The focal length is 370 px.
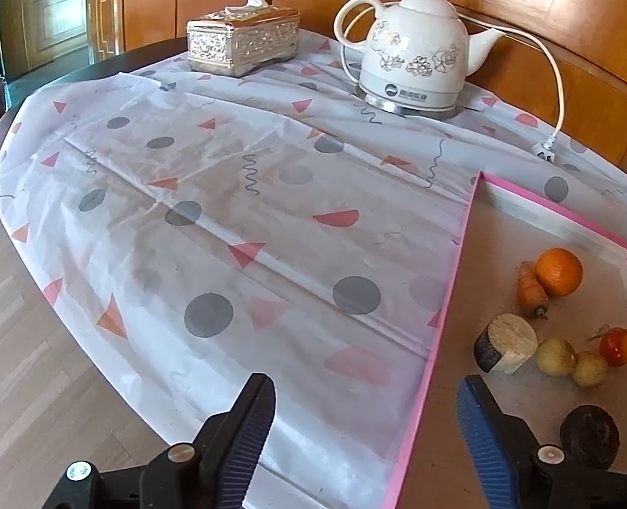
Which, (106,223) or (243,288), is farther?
(106,223)

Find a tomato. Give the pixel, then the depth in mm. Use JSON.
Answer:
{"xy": [612, 345], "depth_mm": 195}

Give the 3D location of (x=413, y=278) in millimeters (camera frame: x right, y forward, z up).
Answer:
(70, 253, -17)

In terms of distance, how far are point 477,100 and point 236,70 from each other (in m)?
0.383

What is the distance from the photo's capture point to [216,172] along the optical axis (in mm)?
331

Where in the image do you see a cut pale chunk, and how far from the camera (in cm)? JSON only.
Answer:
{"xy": [505, 345], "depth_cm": 18.6}

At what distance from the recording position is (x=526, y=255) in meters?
0.279

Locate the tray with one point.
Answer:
[452, 297]

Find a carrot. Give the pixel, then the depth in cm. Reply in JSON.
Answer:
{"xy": [528, 287], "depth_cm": 23.0}

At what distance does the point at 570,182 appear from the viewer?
1.150 feet

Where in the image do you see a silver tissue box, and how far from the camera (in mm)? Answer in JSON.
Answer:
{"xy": [243, 41], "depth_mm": 504}

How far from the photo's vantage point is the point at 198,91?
1.575 ft

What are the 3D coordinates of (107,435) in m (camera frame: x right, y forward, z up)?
(-0.457, 0.632, -0.369)

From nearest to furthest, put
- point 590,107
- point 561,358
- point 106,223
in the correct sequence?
point 561,358, point 106,223, point 590,107

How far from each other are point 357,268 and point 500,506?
19.9cm

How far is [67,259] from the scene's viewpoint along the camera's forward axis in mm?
258

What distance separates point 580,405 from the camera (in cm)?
16.3

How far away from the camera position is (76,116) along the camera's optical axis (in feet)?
1.396

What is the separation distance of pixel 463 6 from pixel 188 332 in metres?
0.605

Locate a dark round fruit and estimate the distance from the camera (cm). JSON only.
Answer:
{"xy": [590, 434], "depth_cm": 14.3}

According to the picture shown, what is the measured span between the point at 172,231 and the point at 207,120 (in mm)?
207

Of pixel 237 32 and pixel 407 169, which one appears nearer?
pixel 407 169

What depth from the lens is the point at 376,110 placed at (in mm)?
438
